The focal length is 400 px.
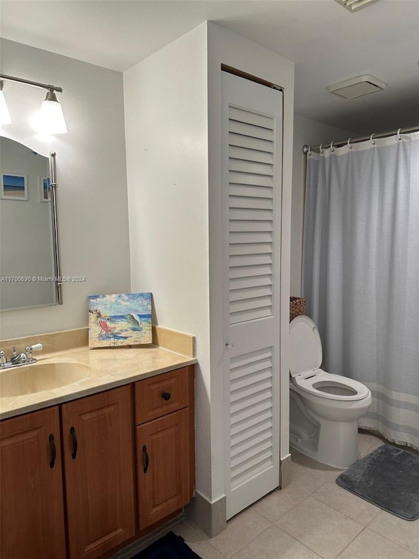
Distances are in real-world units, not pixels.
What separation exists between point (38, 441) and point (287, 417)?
1.34 meters

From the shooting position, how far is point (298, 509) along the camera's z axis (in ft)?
6.81

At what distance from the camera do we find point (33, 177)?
188 cm

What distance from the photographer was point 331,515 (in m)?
2.03

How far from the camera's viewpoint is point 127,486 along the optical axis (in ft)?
5.56

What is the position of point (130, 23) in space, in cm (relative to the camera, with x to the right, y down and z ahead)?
(-33, -106, 166)

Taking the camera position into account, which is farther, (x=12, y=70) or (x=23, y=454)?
(x=12, y=70)

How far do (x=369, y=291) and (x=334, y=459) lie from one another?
112 centimetres

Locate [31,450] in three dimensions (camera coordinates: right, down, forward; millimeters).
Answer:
(-626, 600, 1399)

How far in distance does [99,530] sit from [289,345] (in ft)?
4.21

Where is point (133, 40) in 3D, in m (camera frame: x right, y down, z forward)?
(-0.34, -1.08, 1.81)

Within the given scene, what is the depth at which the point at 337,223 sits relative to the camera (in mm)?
2902

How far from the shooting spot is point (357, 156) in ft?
9.12

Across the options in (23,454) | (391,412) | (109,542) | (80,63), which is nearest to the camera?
(23,454)

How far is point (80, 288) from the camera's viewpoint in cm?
208

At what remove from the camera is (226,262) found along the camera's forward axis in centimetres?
185

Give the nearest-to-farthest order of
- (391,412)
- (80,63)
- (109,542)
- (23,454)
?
(23,454), (109,542), (80,63), (391,412)

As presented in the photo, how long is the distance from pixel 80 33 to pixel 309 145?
1.90 meters

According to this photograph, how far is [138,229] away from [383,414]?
2071mm

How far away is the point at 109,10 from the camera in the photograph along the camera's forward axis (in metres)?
1.55

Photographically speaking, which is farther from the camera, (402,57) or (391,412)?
(391,412)

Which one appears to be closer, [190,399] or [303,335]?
[190,399]

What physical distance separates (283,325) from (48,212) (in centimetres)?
134
